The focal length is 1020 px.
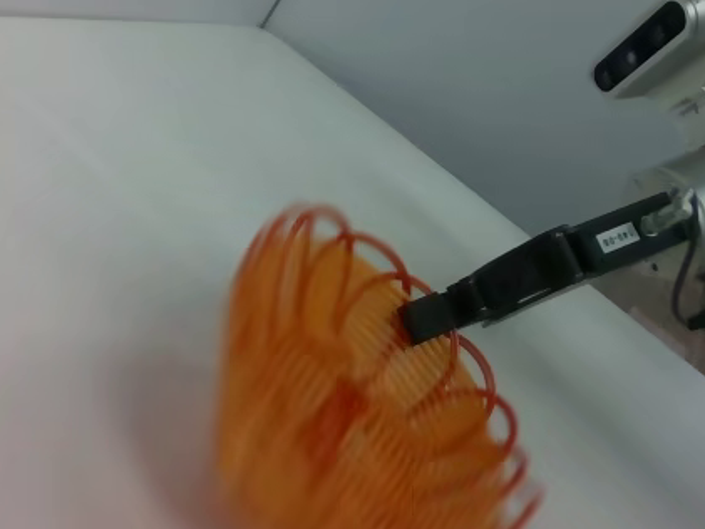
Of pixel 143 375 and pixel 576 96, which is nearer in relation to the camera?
pixel 143 375

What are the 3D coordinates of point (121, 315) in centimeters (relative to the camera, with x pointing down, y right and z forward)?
(2.1, -9.3, 41.1)

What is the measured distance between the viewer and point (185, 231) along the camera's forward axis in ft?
1.630

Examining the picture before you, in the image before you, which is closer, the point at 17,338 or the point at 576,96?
the point at 17,338

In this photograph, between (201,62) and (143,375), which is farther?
(201,62)

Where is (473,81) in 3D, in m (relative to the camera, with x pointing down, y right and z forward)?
(-0.149, 0.098, 0.828)

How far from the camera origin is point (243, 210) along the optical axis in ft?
1.824

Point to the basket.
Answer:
(354, 431)

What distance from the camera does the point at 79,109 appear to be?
53.6 cm

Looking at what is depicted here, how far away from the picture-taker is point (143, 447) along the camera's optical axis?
0.357 m

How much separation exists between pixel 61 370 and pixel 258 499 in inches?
3.37

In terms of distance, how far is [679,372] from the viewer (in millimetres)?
772

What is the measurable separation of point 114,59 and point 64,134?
0.130 m

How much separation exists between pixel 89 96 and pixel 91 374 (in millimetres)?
233

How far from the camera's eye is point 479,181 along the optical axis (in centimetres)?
85.5

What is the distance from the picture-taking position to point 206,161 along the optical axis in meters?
0.578

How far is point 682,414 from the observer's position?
703mm

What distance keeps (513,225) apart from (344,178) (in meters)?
0.200
